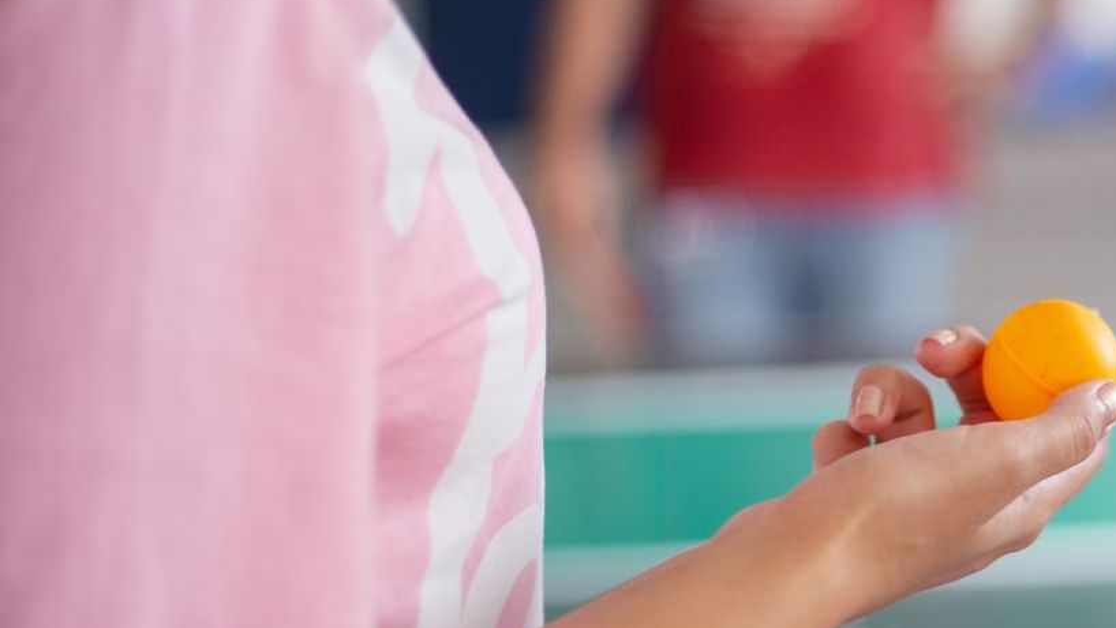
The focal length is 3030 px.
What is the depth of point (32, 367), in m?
0.753
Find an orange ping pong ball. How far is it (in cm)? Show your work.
Location: (1047, 357)
Edges: (982, 385), (1109, 329)
Span in the image = √((1109 - 982)² + (385 - 329)²) = 139 px
Actual span ≈ 4.0 cm
Depth = focal length × actual span / span in the image = 3030 × 4.0 / 139 = 87.2 cm
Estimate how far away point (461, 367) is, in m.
0.813
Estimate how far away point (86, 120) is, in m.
0.757
